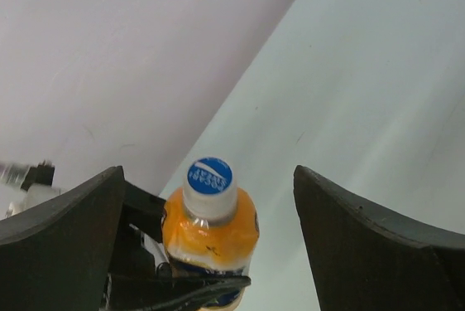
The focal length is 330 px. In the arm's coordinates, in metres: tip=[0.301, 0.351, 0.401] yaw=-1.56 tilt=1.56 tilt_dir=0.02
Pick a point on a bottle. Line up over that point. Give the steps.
Bottle: pixel (209, 224)
Going straight down, the gripper lands at: (420, 305)
Gap right in the picture ≈ -0.034 m
Gap up in the picture ≈ -0.002 m
Picture right, in the arm's axes = (cos(yaw), sin(yaw)) = (cos(-1.56), sin(-1.56)) = (0.011, -1.000)
Picture up, in the arm's axes = (-sin(yaw), cos(yaw)) = (1.000, 0.011)
Move = gap right × picture right + gap up × picture up = -0.034 × (0.011, -1.000) + (-0.002) × (1.000, 0.011) = (-0.002, 0.034) m
Target = tip + move = (0.301, 0.351) + (-0.002, 0.034) = (0.299, 0.385) m
Distance to move = √((-0.002)² + 0.034²) = 0.034 m
Lined up to begin with (within 0.02 m)? 0.034 ≥ 0.02, so no
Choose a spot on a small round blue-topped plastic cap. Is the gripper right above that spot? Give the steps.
Small round blue-topped plastic cap: pixel (209, 187)
Going straight down, the gripper lands at: (420, 305)
Gap right in the picture ≈ -0.017 m
Gap up in the picture ≈ 0.008 m
Picture right, in the arm's axes = (cos(yaw), sin(yaw)) = (cos(-1.56), sin(-1.56)) = (0.011, -1.000)
Picture up, in the arm's axes = (-sin(yaw), cos(yaw)) = (1.000, 0.011)
Move = gap right × picture right + gap up × picture up = -0.017 × (0.011, -1.000) + 0.008 × (1.000, 0.011) = (0.008, 0.017) m
Target = tip + move = (0.301, 0.351) + (0.008, 0.017) = (0.309, 0.368) m
Distance to move = √(0.008² + 0.017²) = 0.019 m
Lined up (within 0.02 m)? 0.019 < 0.02, so yes
